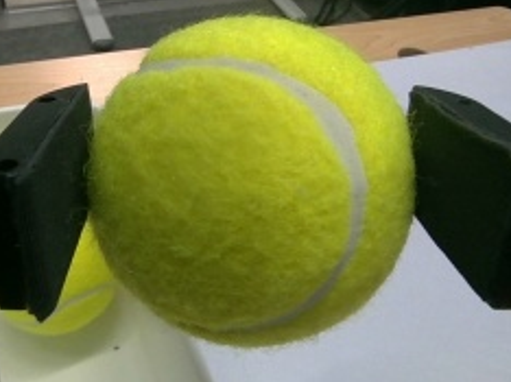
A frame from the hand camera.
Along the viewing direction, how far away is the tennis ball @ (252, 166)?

Roughly 8.3 cm from the viewpoint.

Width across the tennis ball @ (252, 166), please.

Close to 6.7 cm.

